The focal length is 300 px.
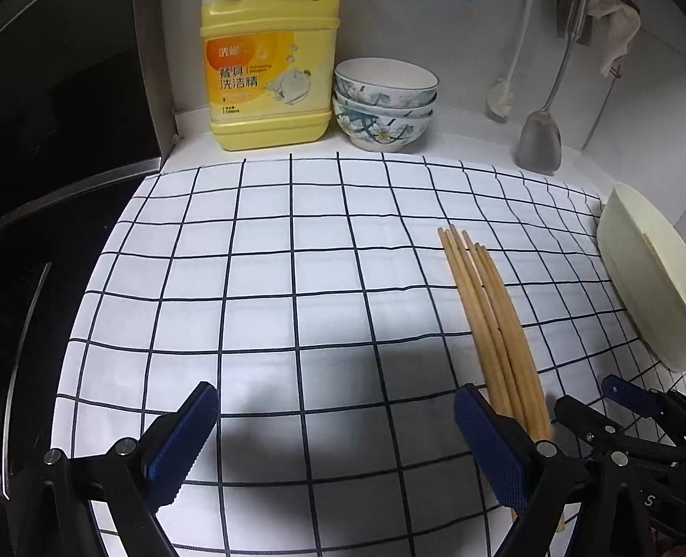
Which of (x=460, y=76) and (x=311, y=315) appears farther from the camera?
(x=460, y=76)

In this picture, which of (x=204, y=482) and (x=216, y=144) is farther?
(x=216, y=144)

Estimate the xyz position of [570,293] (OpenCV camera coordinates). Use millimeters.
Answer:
(218, 10, 226)

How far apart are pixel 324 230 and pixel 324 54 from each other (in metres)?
0.193

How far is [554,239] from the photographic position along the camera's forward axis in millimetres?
273

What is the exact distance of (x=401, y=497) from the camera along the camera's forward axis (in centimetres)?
12.1

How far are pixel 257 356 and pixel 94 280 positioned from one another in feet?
0.459

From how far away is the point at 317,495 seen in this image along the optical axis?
11.9 cm

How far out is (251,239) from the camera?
0.221 meters

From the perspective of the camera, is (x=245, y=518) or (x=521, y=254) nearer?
(x=245, y=518)

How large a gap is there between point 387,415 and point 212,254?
164mm

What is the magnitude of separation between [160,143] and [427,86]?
30.9cm

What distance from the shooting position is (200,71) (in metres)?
0.283

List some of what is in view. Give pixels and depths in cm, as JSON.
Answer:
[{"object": "checked cloth", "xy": [239, 278], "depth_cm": 19.8}, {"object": "yellow detergent jug", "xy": [269, 69], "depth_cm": 23.7}, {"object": "metal spatula", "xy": [539, 142], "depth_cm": 33.6}]

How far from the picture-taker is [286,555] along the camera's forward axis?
0.096 metres

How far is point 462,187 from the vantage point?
0.292 meters

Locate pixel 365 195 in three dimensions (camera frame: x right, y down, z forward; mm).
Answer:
(21, -76, 265)

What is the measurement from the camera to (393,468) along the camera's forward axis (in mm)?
131
